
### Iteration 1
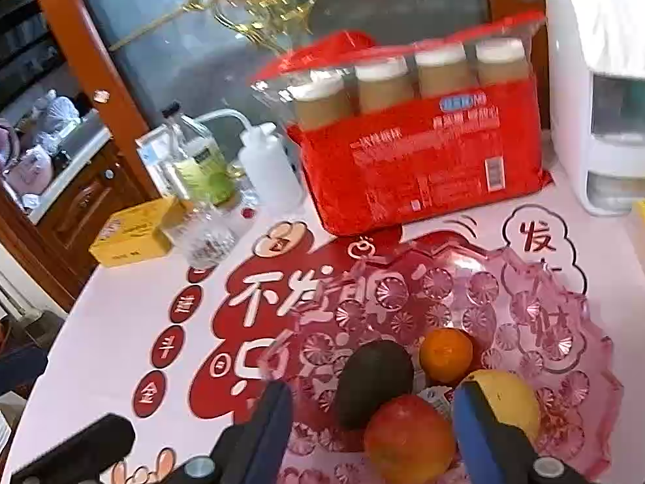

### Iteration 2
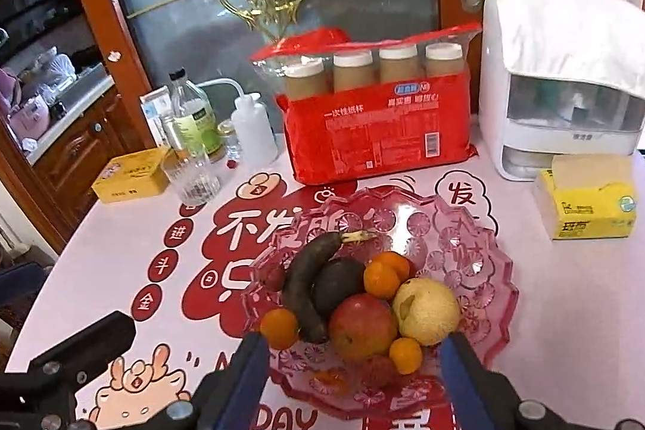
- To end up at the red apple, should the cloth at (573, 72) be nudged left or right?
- left
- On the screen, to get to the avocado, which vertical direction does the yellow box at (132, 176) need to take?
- down
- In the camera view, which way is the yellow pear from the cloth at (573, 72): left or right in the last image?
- left
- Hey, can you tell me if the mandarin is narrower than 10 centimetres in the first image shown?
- yes
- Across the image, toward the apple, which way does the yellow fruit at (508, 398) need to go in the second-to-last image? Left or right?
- left
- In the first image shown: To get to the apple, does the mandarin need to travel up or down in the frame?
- down
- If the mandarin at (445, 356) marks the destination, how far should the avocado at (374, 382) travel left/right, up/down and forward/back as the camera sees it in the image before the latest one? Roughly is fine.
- 6 centimetres to the right; 2 centimetres up; 2 centimetres forward
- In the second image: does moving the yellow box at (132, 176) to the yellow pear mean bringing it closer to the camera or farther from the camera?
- closer
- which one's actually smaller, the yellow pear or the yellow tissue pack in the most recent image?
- the yellow pear
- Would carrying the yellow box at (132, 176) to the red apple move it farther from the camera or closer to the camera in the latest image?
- closer
